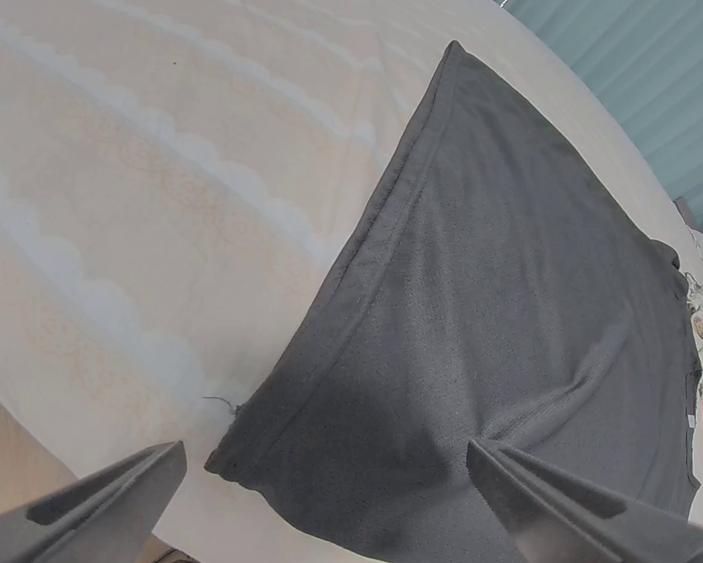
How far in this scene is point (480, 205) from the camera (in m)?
0.192

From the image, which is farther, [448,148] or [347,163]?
[448,148]

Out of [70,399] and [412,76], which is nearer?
[70,399]

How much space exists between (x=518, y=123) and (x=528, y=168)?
0.074 meters

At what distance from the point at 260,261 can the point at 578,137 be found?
540 millimetres

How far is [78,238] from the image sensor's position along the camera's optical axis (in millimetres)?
91

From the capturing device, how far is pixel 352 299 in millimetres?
128

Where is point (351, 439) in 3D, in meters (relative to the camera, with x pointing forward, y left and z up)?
(0.103, -0.001, -0.057)

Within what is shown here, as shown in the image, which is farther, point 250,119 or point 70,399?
point 250,119

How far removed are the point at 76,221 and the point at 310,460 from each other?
127 mm

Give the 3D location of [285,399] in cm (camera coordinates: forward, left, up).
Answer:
(9.9, 2.2, -4.0)

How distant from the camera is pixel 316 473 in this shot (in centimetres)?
9.3

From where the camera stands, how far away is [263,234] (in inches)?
4.91

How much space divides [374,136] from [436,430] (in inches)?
6.38

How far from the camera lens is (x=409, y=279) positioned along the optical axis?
0.475 feet

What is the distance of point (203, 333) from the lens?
0.101 metres

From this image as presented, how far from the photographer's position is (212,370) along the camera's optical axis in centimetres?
9.8

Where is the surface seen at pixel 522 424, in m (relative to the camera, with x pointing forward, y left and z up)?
(0.143, -0.092, -0.074)

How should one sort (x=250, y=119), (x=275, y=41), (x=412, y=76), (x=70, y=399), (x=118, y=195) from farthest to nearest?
(x=412, y=76)
(x=275, y=41)
(x=250, y=119)
(x=118, y=195)
(x=70, y=399)

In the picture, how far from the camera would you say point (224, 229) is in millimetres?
118

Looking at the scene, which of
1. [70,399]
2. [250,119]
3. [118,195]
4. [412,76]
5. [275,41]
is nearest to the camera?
[70,399]

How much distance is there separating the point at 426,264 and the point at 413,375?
56mm
